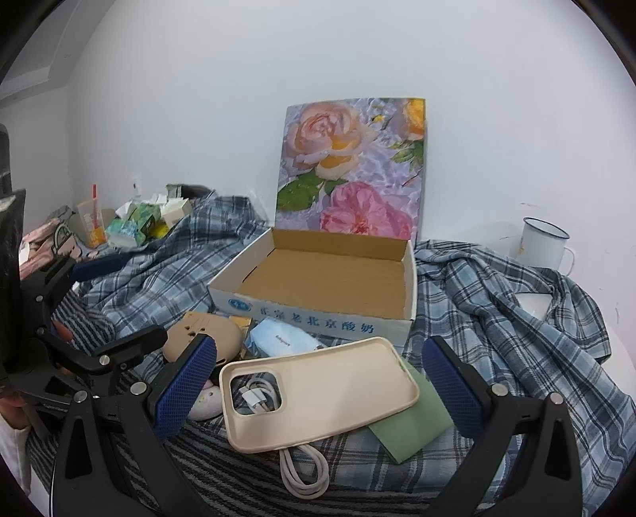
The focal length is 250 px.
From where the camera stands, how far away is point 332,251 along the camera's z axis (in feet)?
1.338

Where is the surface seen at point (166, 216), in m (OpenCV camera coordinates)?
(-0.369, -0.122, 0.507)

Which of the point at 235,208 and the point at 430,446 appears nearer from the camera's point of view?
the point at 430,446

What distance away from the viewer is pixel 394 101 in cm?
36.6

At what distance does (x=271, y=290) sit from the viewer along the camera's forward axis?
334mm

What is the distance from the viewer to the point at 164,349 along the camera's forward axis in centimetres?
18.3

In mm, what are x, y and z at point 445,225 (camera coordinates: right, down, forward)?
(280, -89, 478)

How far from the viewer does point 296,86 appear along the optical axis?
454mm

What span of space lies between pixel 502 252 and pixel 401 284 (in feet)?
1.073

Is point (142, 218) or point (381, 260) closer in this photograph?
point (381, 260)

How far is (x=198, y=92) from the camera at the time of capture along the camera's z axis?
54.3 centimetres

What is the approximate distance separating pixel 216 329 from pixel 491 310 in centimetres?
30.9

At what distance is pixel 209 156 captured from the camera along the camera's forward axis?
63.1 cm

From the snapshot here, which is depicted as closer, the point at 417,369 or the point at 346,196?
the point at 417,369

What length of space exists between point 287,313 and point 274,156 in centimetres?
45.2

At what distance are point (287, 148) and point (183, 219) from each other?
267 millimetres

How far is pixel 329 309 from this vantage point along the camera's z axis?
293mm
